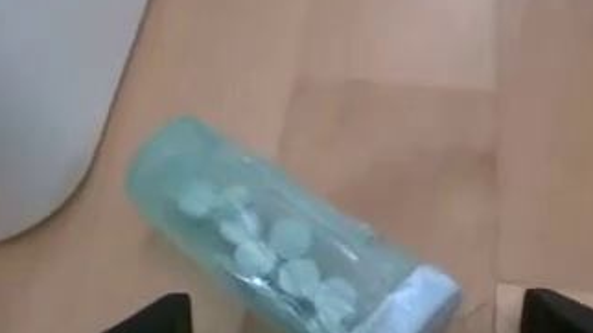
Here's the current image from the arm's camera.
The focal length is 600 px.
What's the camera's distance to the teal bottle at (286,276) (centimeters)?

About 10.2 cm.

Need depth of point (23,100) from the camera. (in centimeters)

Its depth is about 10.9 cm.

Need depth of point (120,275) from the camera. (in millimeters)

Point (120,275) sits about 122 mm away.

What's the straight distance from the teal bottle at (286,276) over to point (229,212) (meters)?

That's roughly 0.018 m.

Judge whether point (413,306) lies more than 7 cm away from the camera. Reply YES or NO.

YES.

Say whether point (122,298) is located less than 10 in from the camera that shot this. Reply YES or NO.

YES.

